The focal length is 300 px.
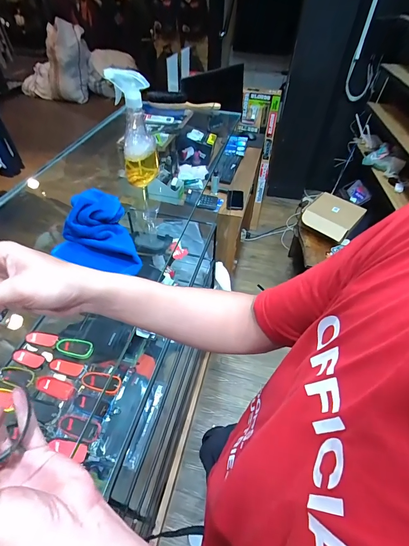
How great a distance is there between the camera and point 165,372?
3.364 ft

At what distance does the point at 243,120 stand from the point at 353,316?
180.4 centimetres

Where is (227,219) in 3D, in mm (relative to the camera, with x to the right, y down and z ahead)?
(110, -254, 1421)

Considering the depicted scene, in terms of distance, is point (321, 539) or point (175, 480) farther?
point (175, 480)

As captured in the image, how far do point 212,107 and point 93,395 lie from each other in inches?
35.47

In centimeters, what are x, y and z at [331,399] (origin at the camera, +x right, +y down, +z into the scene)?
(10.4, 10.3, 24.3)

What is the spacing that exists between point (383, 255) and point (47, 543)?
0.339m

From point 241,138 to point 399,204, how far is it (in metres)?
0.954

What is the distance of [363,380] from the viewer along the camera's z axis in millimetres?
216

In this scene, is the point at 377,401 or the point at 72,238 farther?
the point at 72,238

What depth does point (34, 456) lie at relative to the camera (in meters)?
0.269

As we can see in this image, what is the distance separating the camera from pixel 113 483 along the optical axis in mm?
810

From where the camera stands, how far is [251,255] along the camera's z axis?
2211 mm

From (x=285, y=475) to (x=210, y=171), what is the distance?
138.9 cm

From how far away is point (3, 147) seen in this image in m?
2.161

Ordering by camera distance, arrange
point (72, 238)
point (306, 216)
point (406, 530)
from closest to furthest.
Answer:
point (406, 530) → point (72, 238) → point (306, 216)

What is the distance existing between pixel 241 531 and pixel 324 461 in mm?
178

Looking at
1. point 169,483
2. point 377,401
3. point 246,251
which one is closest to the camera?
point 377,401

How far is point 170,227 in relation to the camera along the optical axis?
134.8 cm

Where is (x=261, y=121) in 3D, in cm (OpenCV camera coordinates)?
(34.0, -89.6, 176.6)

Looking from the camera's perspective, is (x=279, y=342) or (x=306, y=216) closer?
(x=279, y=342)

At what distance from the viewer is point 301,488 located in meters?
0.236

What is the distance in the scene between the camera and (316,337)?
305 mm
